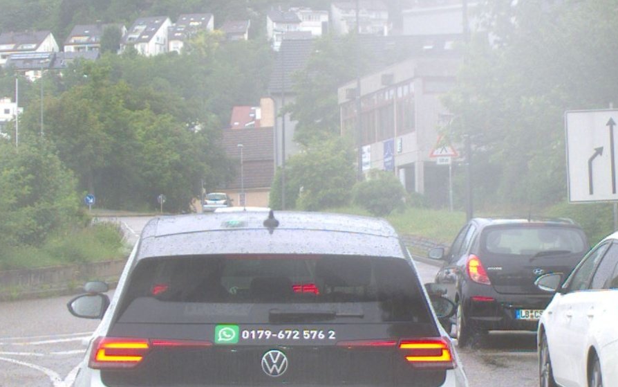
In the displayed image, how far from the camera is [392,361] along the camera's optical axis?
978cm

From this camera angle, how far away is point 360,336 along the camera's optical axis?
9855 millimetres

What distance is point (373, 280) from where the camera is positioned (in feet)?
32.9

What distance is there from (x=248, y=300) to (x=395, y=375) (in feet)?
2.25

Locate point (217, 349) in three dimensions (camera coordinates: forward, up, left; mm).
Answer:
(9792, -642, 379)

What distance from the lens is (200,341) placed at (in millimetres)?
9780

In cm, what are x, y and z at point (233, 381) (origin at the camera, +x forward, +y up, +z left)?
(976, -77, 31)

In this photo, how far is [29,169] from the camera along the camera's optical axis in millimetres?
37972

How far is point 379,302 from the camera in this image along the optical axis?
9.86 metres

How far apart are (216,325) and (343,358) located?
57cm

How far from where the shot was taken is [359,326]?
977 cm

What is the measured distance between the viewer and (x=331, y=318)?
9848mm

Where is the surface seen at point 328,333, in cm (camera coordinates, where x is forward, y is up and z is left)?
(974, -57, -8)

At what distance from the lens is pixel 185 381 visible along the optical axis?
976 cm
